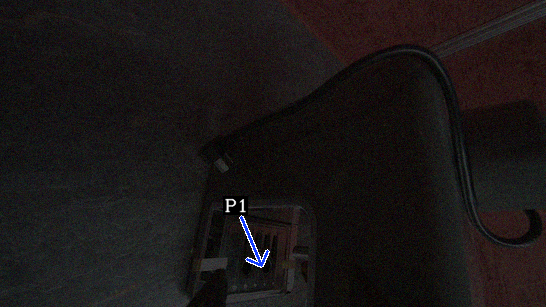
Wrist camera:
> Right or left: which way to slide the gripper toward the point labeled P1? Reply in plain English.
Left, judging by the image.
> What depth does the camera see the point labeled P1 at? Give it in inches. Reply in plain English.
I'd estimate 11.7 inches.
